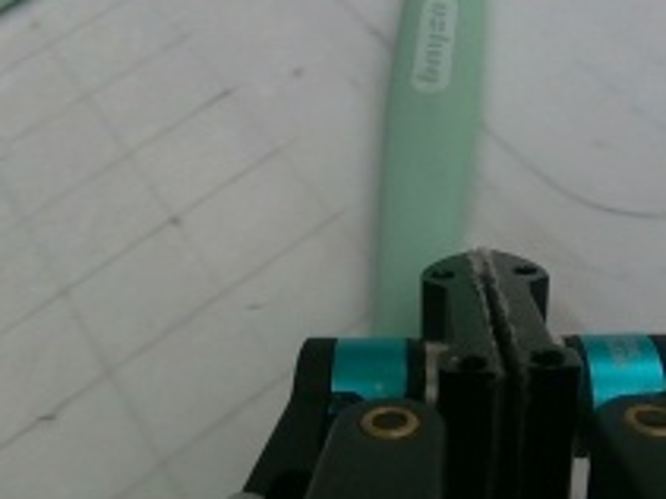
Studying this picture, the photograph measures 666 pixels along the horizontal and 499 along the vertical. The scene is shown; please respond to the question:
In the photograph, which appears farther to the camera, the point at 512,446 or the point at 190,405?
the point at 190,405

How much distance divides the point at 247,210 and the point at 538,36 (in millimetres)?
68

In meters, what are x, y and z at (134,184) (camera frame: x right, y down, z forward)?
(-0.038, -0.012, 0.139)

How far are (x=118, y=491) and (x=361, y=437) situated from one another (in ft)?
0.214

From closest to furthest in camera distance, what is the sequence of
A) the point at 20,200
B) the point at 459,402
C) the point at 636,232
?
1. the point at 459,402
2. the point at 636,232
3. the point at 20,200

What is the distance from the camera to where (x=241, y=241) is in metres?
0.128

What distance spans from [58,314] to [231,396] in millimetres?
37

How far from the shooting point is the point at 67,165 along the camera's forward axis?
0.473 ft

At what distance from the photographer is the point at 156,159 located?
0.463 ft

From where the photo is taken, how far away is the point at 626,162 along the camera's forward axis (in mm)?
121

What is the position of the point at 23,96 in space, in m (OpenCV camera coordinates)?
(-0.065, -0.032, 0.156)

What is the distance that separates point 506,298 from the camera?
81 millimetres

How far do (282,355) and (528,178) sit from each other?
0.054m

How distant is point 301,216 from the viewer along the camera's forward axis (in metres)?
0.128

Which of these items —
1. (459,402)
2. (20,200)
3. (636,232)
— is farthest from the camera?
(20,200)

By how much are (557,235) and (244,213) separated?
57mm

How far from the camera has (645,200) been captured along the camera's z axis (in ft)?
0.382

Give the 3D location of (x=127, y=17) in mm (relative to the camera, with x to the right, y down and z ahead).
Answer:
(-45, -52, 162)

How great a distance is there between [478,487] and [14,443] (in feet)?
0.276

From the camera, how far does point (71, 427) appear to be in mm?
118

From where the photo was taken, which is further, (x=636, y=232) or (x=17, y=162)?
(x=17, y=162)

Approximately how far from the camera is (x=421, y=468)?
5.6cm

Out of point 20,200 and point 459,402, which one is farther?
point 20,200
